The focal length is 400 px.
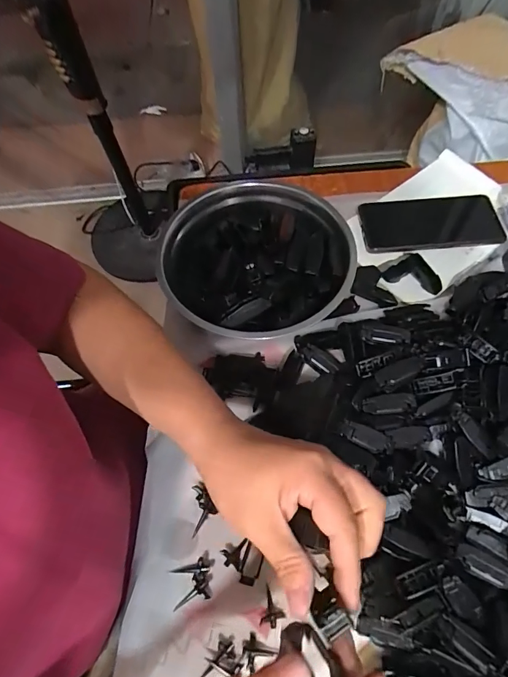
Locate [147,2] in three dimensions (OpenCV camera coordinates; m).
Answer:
(-0.498, -1.580, 1.948)

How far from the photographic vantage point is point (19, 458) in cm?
21.3

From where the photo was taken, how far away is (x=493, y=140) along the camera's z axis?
38.78 inches

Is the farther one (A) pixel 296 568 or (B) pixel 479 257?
(B) pixel 479 257

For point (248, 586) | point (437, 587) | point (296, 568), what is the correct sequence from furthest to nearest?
point (248, 586) → point (437, 587) → point (296, 568)

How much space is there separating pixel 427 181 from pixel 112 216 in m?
0.991

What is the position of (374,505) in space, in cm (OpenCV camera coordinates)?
(7.0, 9.7, 22.3)

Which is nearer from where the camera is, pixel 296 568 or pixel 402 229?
pixel 296 568

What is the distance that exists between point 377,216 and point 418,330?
0.196m

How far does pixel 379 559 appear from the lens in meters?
0.308

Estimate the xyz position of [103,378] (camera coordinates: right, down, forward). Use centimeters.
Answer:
(-11.8, 3.2, 31.6)

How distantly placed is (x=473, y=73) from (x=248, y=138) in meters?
0.646

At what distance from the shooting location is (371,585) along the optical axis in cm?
30.1

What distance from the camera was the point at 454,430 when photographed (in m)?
0.350

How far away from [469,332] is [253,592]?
0.301 m

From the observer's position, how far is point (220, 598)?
0.318 m

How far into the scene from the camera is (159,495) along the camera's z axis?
36.9cm

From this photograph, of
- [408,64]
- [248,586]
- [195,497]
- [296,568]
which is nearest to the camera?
[296,568]

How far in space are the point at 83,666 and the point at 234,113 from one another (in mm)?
1382

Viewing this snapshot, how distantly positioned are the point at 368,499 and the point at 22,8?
36.40 inches

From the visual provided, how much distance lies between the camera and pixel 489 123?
3.131 ft

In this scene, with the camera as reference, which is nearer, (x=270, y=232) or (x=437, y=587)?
(x=437, y=587)

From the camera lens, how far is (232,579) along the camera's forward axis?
0.324 m
